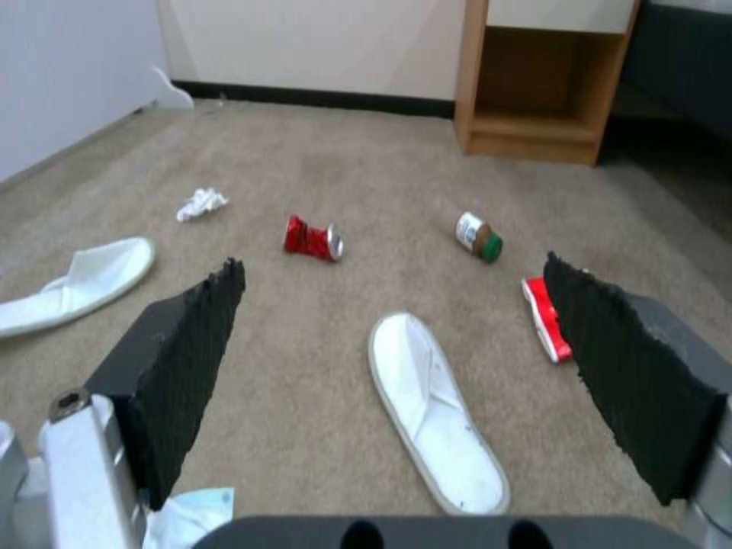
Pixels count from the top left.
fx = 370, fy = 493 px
**Quick one: depth of the surface at 283,70?**
I'd estimate 1402 mm.

**How far is it from the surface at 325,449 over to the surface at 26,271?**
roughly 623 mm

**Using depth, how far is the surface at 157,56 from the surface at 283,70?**
Looks like 457 mm.

**What's the depth to the surface at 325,449?**
Approximately 446 mm.

**I'd like to know the distance between the surface at 459,248 and the surface at 646,339.**
Somewhere around 699 mm.

